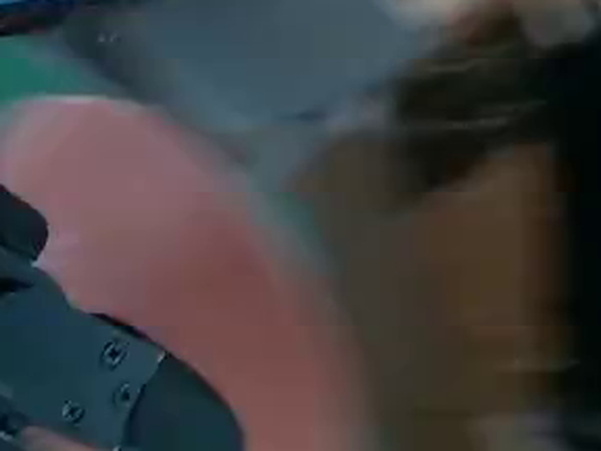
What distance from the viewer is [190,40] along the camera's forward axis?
3.844 feet

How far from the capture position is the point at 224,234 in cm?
42.4

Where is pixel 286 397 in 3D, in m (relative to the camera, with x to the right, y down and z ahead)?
(-0.007, 0.081, 0.401)

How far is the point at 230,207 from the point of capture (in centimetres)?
42.2

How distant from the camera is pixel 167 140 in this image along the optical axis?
404 millimetres

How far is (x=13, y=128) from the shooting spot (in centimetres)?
31.8

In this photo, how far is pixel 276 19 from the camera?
1149mm

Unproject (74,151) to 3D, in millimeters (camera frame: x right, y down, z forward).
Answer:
(-106, -35, 375)

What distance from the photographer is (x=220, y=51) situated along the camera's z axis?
118.4cm

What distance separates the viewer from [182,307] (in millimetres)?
424

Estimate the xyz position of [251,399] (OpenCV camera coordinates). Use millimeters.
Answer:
(-24, 83, 403)

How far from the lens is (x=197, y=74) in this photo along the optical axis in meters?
1.209
